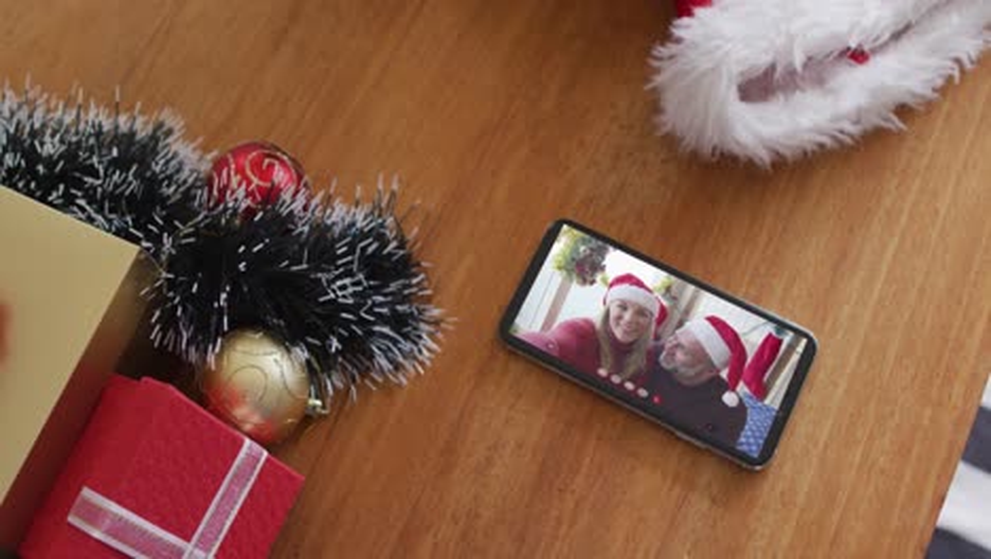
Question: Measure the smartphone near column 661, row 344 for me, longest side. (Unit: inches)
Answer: 7

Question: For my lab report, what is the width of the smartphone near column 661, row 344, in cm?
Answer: 8

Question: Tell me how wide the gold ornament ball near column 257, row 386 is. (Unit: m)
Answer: 0.06

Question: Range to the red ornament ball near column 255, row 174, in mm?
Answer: 819

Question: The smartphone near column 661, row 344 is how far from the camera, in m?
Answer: 0.85

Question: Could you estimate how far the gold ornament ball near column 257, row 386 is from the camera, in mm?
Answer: 786

